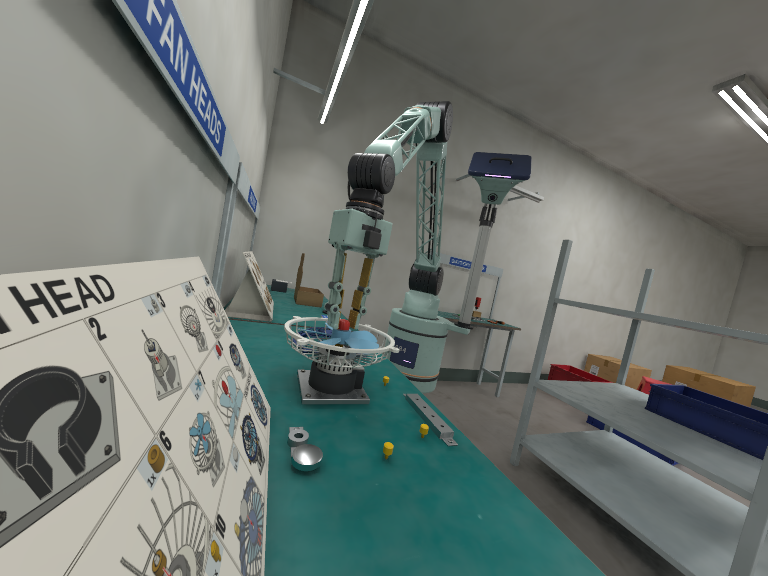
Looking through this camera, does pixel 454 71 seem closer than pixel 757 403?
Yes

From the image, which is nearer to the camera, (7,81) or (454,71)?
(7,81)

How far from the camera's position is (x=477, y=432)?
2.10m

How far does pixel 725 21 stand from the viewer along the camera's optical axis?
166.2 centimetres

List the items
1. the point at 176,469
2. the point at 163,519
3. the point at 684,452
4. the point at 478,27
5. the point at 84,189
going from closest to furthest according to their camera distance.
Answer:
the point at 163,519 → the point at 176,469 → the point at 84,189 → the point at 684,452 → the point at 478,27

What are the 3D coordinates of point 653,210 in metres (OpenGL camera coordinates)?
(4.067, 1.170, -4.076)

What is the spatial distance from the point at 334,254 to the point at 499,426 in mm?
2036

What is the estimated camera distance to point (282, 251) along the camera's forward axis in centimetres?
226.2

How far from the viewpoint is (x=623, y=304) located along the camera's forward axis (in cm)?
411.2

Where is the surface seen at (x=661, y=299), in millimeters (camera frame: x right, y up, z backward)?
(4603, -191, -4481)

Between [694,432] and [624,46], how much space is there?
2544 millimetres

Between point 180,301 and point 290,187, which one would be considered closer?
point 180,301

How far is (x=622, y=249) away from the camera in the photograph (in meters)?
3.93

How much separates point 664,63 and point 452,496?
3225 millimetres

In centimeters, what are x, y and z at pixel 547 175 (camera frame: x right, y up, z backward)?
(194.7, 134.0, -321.7)

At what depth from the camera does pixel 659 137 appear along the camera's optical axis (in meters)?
2.80

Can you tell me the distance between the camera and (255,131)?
137.0 centimetres

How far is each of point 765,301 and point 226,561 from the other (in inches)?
345.08

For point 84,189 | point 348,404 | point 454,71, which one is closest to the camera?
point 84,189

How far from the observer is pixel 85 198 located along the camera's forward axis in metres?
0.29

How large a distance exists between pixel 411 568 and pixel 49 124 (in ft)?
1.79

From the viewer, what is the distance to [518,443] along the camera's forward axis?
1.76 m

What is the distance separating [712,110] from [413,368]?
11.441ft
